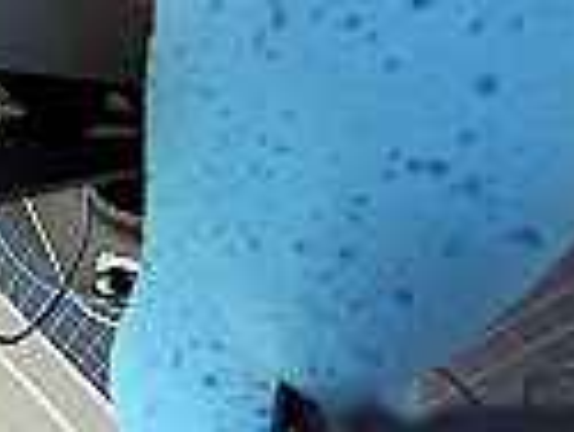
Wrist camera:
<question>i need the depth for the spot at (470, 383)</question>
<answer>66.6 centimeters</answer>
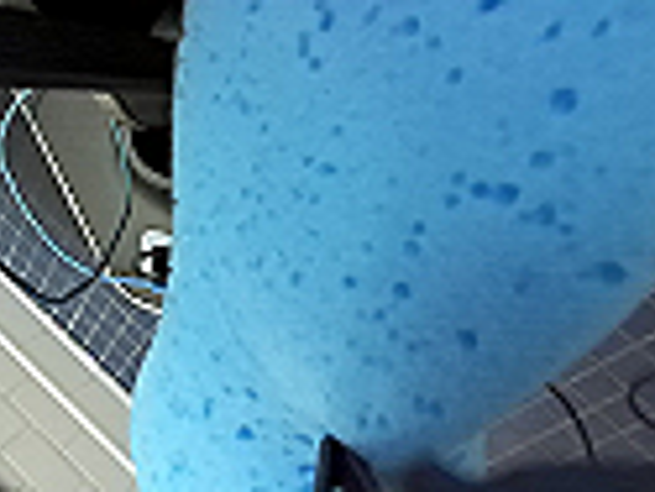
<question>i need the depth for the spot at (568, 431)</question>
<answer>70.2 centimeters</answer>
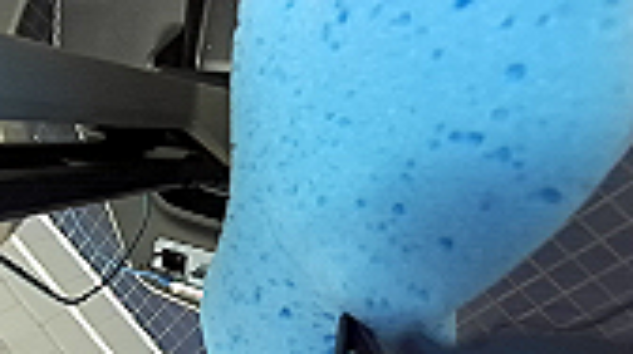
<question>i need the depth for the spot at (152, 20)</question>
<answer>40.7 centimeters</answer>
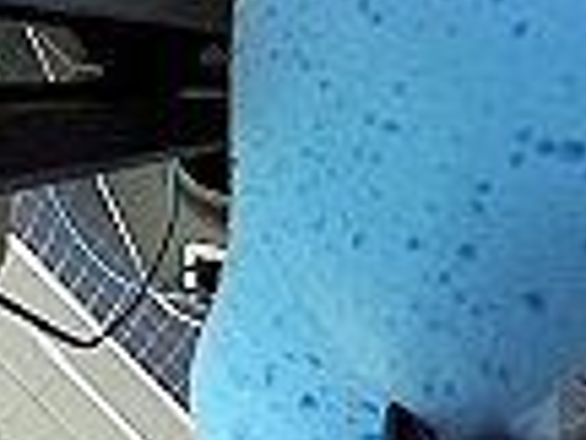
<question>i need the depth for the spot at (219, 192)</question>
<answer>37.7 centimeters</answer>
